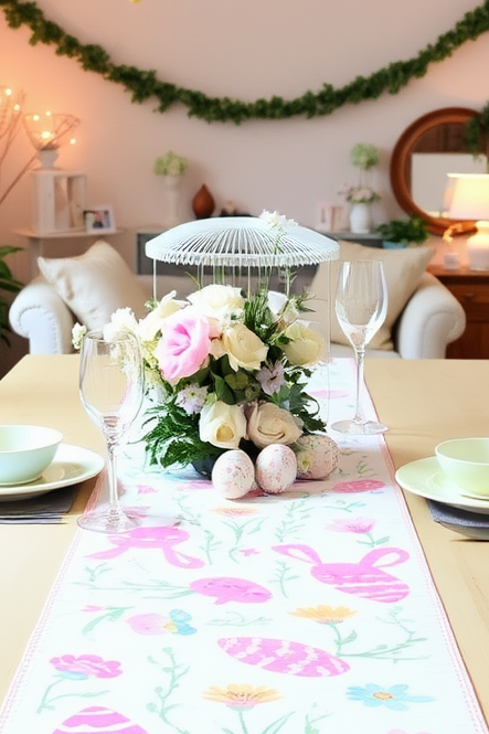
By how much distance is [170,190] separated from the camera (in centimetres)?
660

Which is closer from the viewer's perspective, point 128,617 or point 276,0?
point 128,617

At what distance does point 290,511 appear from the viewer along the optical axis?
1.94 m

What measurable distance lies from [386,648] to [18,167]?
5.52 metres

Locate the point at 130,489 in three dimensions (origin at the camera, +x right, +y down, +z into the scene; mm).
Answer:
(-172, 185, 2046)

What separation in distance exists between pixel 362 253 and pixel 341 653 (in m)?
4.48

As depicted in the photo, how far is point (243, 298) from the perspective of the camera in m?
2.07

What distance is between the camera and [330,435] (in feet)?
7.73

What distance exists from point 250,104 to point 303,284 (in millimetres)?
926

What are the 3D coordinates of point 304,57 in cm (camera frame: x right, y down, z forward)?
(29, -152, 657)

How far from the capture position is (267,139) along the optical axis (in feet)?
21.8

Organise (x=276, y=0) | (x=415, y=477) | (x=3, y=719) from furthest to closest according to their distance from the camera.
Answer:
1. (x=276, y=0)
2. (x=415, y=477)
3. (x=3, y=719)

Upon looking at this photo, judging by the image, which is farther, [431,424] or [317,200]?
[317,200]

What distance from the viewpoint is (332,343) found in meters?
5.35

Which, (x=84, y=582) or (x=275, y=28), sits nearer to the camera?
(x=84, y=582)

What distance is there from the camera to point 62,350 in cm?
515

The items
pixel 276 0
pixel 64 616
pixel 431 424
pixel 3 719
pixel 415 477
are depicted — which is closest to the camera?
pixel 3 719

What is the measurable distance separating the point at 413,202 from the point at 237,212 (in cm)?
88

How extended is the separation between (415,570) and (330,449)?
43 centimetres

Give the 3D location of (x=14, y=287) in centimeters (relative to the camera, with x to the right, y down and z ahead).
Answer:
(-101, -35, 591)

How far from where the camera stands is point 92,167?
6687 millimetres

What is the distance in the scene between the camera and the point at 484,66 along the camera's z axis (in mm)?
6555

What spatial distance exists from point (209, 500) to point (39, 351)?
3.42 meters
